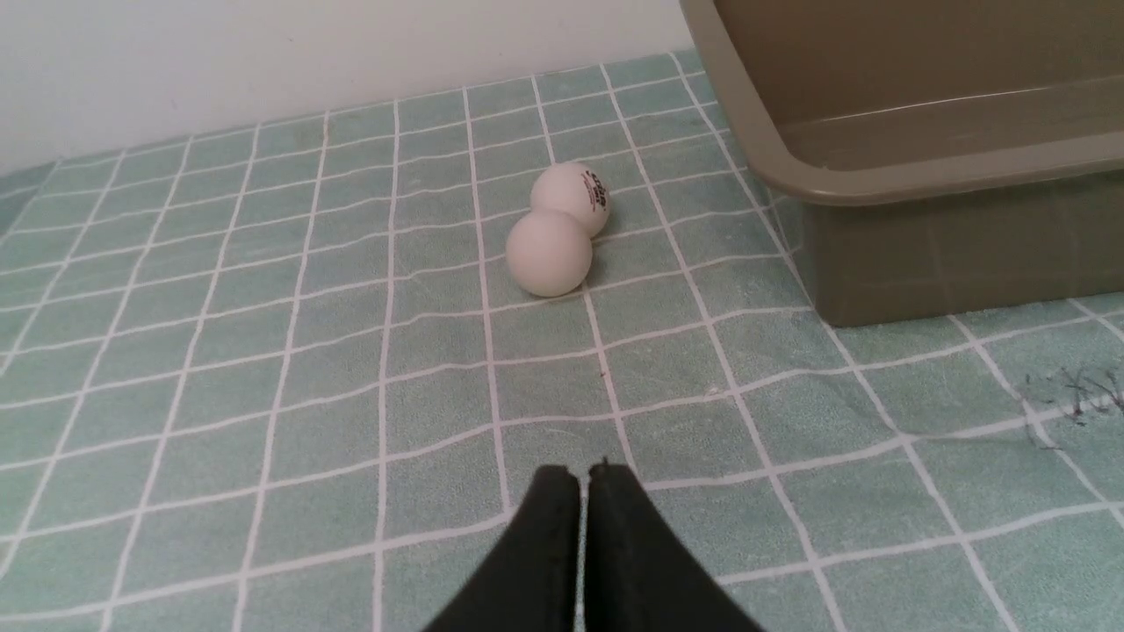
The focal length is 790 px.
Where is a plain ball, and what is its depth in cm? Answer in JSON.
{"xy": [548, 240], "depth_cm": 35.2}
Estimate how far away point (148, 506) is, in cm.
30.9
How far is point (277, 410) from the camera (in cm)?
34.0
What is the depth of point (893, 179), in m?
0.250
